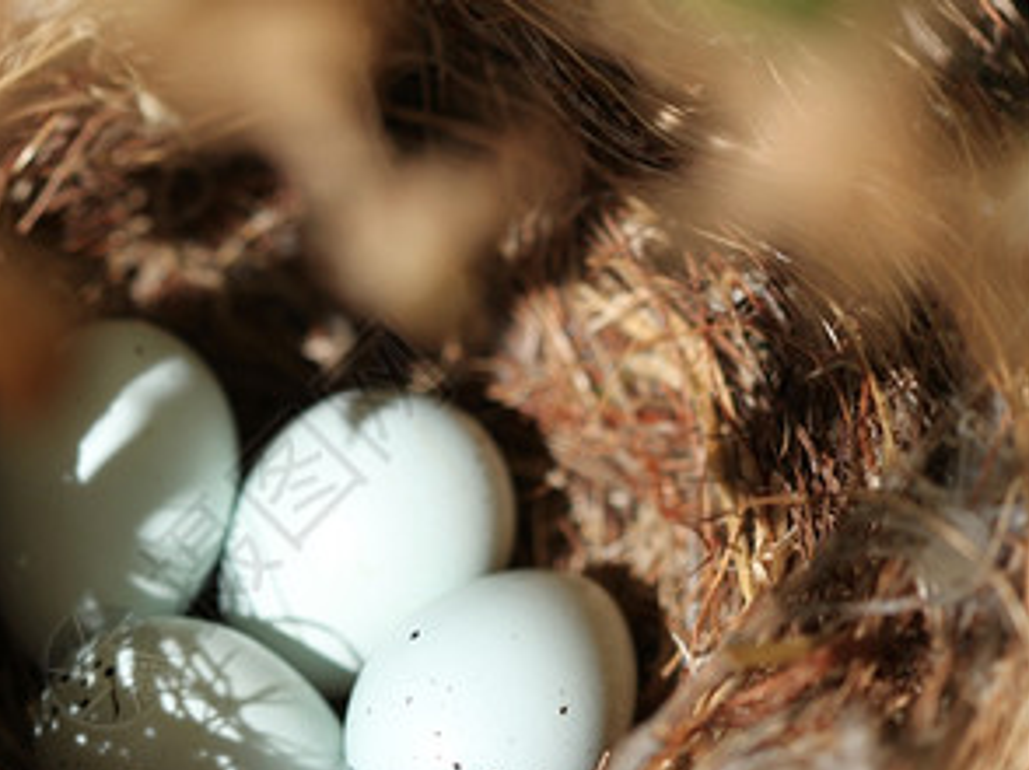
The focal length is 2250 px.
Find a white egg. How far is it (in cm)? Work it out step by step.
Position in the image: (110, 484)
Opposite edges: (22, 645), (183, 344)
Size in the image = sqrt((183 - 22)**2 + (645 - 344)**2) = 341 px
Physical size ~ 1.8 cm
Distance from the camera = focal length * physical size / size in the image = 2250 * 1.8 / 341 = 11.9 cm
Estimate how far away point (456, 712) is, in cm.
10.9
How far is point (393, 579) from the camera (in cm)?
11.7
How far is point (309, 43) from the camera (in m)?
0.107
